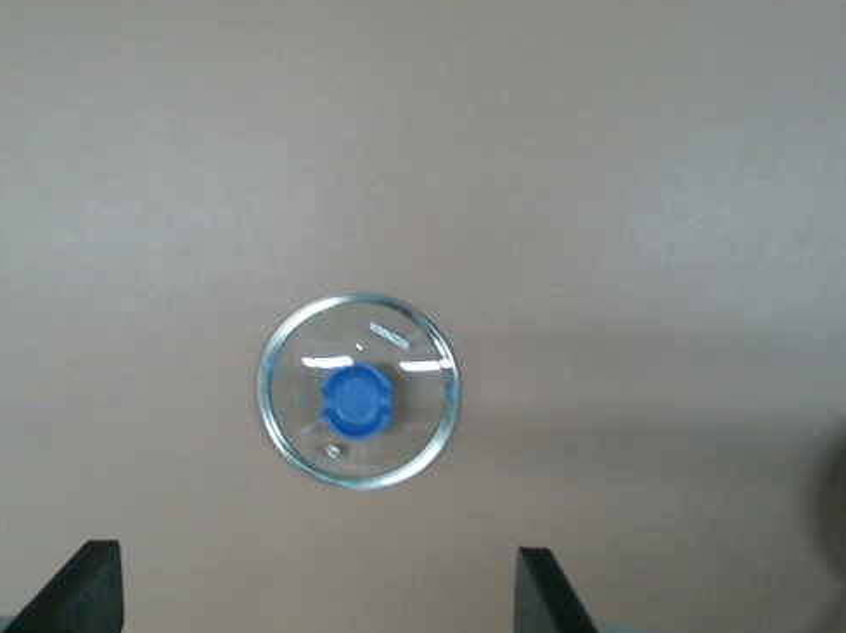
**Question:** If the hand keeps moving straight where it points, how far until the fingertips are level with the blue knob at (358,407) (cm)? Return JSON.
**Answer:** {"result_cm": 36.5}

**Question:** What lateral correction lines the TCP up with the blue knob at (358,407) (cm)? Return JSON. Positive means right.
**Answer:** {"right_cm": 0.7}

